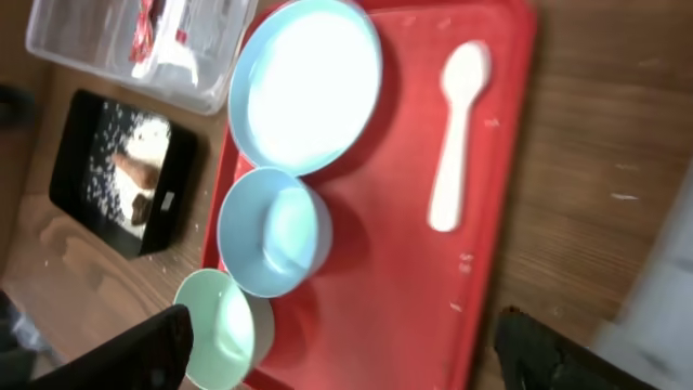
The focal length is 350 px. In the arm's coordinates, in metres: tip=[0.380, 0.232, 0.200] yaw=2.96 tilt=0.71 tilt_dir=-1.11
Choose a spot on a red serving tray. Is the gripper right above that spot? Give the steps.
Red serving tray: at (379, 319)
Where the gripper would land: (462, 266)
Offset right in the image ≈ -0.072 m
Offset up in the image ≈ -0.050 m
Image right, in the arm's axes = (cos(yaw), sin(yaw)) = (cos(2.96), sin(2.96)) = (-0.984, 0.181)
Image up, in the arm's axes = (-sin(yaw), cos(yaw)) = (-0.181, -0.984)
Move = offset right × image right + offset up × image up = -0.072 × (-0.984, 0.181) + (-0.050) × (-0.181, -0.984) = (0.080, 0.036) m
Goal = tip + move = (0.380, 0.232) + (0.080, 0.036) = (0.460, 0.268) m
Length of the move = √(0.080² + 0.036²) = 0.088 m
Lined up (within 0.02 m)? 0.088 ≥ 0.02, so no
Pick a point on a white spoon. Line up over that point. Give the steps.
White spoon: at (468, 65)
Where the gripper would land: (462, 266)
Offset right in the image ≈ 0.011 m
Offset up in the image ≈ 0.164 m
Image right, in the arm's axes = (cos(yaw), sin(yaw)) = (cos(2.96), sin(2.96)) = (-0.984, 0.181)
Image up, in the arm's axes = (-sin(yaw), cos(yaw)) = (-0.181, -0.984)
Move = offset right × image right + offset up × image up = 0.011 × (-0.984, 0.181) + 0.164 × (-0.181, -0.984) = (-0.041, -0.159) m
Goal = tip + move = (0.380, 0.232) + (-0.041, -0.159) = (0.339, 0.073) m
Length of the move = √((-0.041)² + (-0.159)²) = 0.164 m
Lined up before the move (within 0.02 m)? 0.164 ≥ 0.02, so no
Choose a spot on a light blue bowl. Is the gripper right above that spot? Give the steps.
Light blue bowl: at (275, 221)
Where the gripper would land: (462, 266)
Offset right in the image ≈ -0.189 m
Offset up in the image ≈ 0.038 m
Image right, in the arm's axes = (cos(yaw), sin(yaw)) = (cos(2.96), sin(2.96)) = (-0.984, 0.181)
Image up, in the arm's axes = (-sin(yaw), cos(yaw)) = (-0.181, -0.984)
Move = offset right × image right + offset up × image up = -0.189 × (-0.984, 0.181) + 0.038 × (-0.181, -0.984) = (0.179, -0.072) m
Goal = tip + move = (0.380, 0.232) + (0.179, -0.072) = (0.559, 0.160) m
Length of the move = √(0.179² + (-0.072)²) = 0.193 m
Lined up (within 0.02 m)? 0.193 ≥ 0.02, so no
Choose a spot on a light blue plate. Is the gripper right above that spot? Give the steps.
Light blue plate: at (306, 77)
Where the gripper would land: (462, 266)
Offset right in the image ≈ -0.150 m
Offset up in the image ≈ 0.187 m
Image right, in the arm's axes = (cos(yaw), sin(yaw)) = (cos(2.96), sin(2.96)) = (-0.984, 0.181)
Image up, in the arm's axes = (-sin(yaw), cos(yaw)) = (-0.181, -0.984)
Move = offset right × image right + offset up × image up = -0.150 × (-0.984, 0.181) + 0.187 × (-0.181, -0.984) = (0.114, -0.211) m
Goal = tip + move = (0.380, 0.232) + (0.114, -0.211) = (0.494, 0.021) m
Length of the move = √(0.114² + (-0.211)²) = 0.240 m
Lined up (within 0.02 m)? 0.240 ≥ 0.02, so no
